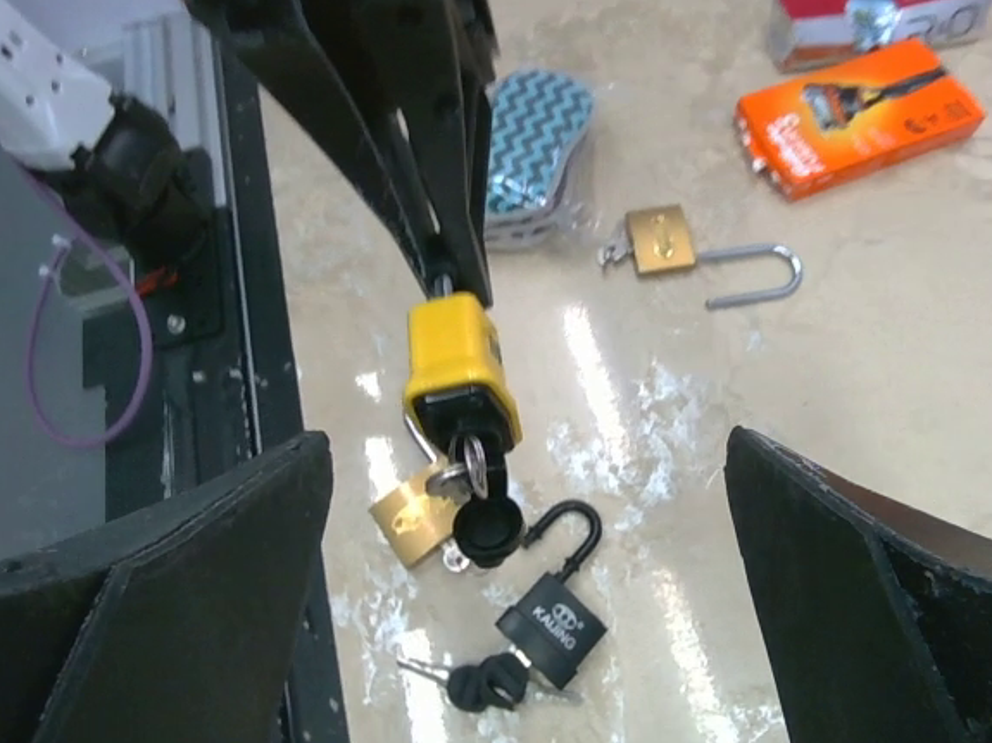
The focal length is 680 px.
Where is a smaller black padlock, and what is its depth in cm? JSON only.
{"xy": [556, 631], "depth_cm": 41.5}
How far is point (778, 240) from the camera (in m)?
0.543
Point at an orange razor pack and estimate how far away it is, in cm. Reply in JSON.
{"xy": [832, 126], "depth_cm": 55.7}
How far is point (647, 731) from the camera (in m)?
0.413
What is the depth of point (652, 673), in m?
0.425
